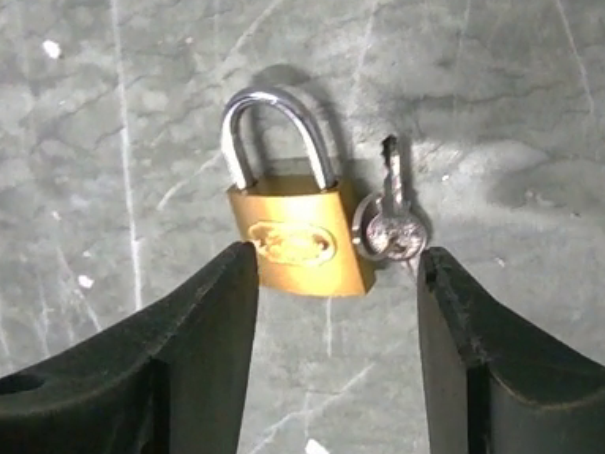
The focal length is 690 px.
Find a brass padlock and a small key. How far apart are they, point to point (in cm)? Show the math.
Brass padlock: at (291, 214), depth ≈ 17.8 cm
Small key: at (394, 234), depth ≈ 17.7 cm
Difference across the image ≈ 2.7 cm
Depth difference = 17.8 − 17.7 = 0.1 cm
Straight-line distance = √(difference across the image² + depth difference²) = √(2.7² + 0.1²) = 2.7 cm
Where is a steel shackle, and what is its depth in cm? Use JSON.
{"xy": [258, 95], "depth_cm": 17.2}
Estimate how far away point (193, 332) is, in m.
0.095
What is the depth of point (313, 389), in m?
0.228
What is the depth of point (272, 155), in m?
0.188
